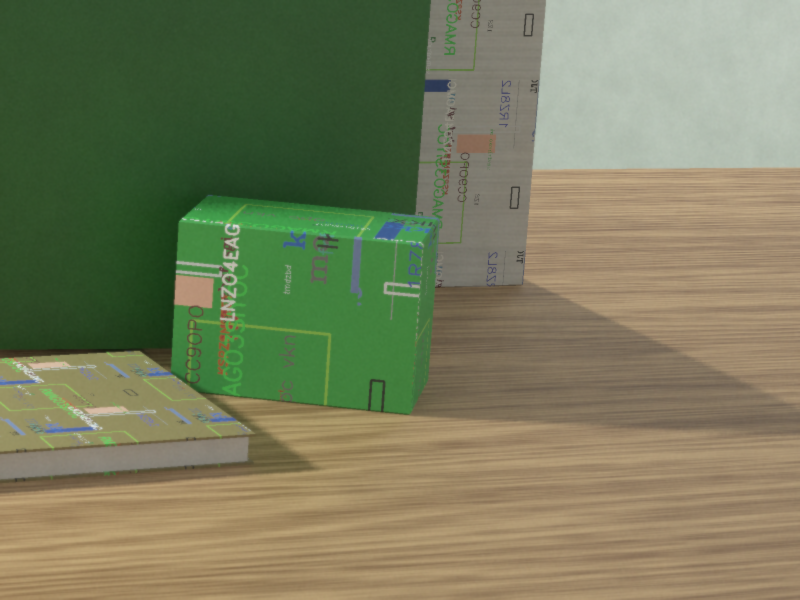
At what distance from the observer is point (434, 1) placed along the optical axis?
4.221 feet

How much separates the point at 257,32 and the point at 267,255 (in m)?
0.104

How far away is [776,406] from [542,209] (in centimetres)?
37.7

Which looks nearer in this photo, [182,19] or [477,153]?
[182,19]

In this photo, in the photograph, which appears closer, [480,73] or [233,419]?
[233,419]

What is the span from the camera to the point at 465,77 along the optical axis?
1.302 metres

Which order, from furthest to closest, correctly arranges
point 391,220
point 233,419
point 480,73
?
point 480,73, point 391,220, point 233,419

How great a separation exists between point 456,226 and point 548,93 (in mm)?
3418

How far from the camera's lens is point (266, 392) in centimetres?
111.5

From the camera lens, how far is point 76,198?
114.9cm

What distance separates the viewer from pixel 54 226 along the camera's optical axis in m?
1.149

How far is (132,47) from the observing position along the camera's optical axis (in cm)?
114.0

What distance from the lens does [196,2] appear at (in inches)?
44.99

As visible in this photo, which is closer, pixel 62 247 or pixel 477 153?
pixel 62 247

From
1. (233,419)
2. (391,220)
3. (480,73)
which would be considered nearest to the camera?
(233,419)

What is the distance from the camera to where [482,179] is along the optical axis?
131.8cm

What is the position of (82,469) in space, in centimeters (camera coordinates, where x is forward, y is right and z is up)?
(100.4, -11.2, -6.0)

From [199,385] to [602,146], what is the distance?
11.761 feet

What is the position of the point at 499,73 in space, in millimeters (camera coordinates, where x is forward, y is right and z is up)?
(1308, 46, 104)

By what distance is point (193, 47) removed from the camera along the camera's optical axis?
1147mm

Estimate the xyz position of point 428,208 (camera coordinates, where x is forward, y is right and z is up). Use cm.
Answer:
(131.1, 1.3, 4.2)

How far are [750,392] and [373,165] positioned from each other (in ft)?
0.600

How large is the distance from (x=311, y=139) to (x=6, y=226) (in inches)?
5.12
